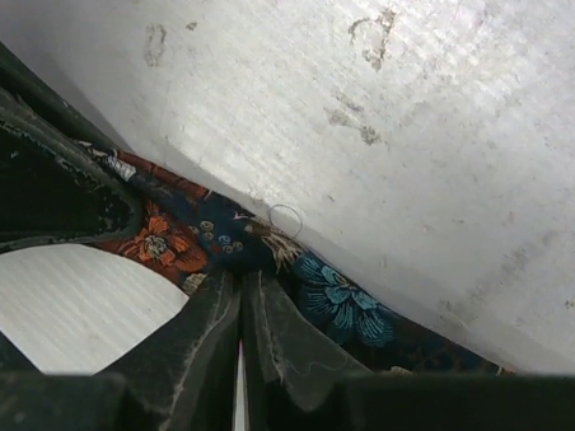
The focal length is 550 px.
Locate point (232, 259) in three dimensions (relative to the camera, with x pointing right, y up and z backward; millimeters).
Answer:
(-15, -12, -148)

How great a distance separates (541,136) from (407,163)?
3.1cm

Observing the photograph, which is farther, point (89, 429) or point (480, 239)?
point (480, 239)

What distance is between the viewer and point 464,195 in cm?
14.1

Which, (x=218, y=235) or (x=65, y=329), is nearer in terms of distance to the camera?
(x=218, y=235)

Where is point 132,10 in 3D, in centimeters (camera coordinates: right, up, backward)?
(-4.4, 5.8, -15.2)

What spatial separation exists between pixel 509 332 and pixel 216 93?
99mm

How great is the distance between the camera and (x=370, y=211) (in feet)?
0.482

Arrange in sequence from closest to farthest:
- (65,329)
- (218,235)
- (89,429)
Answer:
(89,429) → (218,235) → (65,329)

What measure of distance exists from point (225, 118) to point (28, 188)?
0.054 meters

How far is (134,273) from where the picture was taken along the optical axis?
6.51 inches

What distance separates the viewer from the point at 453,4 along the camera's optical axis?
135 mm

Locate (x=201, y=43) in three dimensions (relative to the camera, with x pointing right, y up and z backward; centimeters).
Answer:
(-2.4, 4.7, -15.0)

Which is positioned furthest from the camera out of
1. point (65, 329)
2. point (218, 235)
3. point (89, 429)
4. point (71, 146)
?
point (65, 329)

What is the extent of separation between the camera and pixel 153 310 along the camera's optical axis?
166 mm

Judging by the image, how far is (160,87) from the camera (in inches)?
6.07

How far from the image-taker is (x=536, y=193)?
0.452ft

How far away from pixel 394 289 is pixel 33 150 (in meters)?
0.097

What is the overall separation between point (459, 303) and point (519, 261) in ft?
0.059

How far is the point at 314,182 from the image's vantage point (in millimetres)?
149

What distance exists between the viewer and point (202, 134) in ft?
0.504

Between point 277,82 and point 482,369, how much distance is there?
92 mm

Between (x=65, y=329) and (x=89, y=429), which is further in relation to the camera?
(x=65, y=329)
